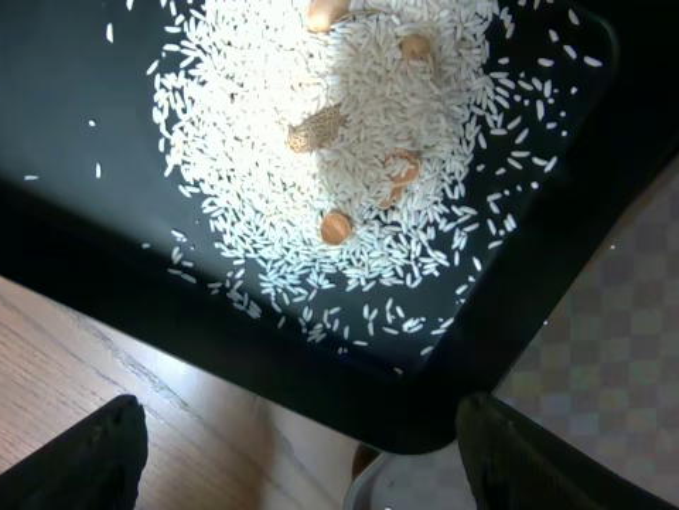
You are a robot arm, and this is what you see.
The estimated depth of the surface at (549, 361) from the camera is 21.4 centimeters.
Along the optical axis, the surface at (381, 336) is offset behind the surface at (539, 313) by 4.2 centimeters.
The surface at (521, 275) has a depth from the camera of 18.7 centimeters.
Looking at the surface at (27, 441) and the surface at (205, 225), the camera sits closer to the surface at (205, 225).
